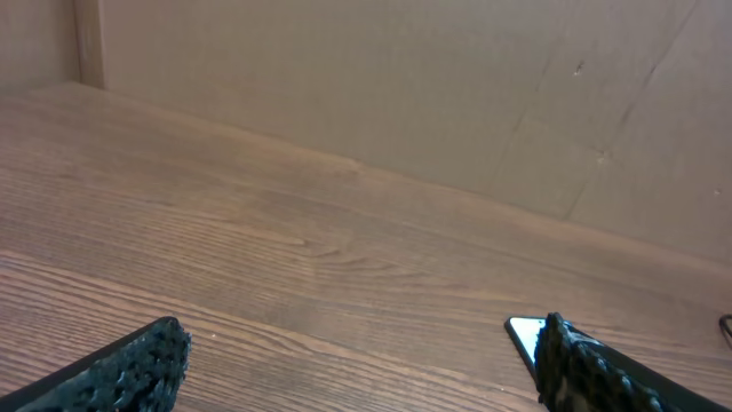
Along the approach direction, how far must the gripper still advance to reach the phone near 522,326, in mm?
around 203 mm
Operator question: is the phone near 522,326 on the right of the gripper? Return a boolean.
true
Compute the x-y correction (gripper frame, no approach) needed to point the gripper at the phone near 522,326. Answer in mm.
right: 152 mm, down: 192 mm
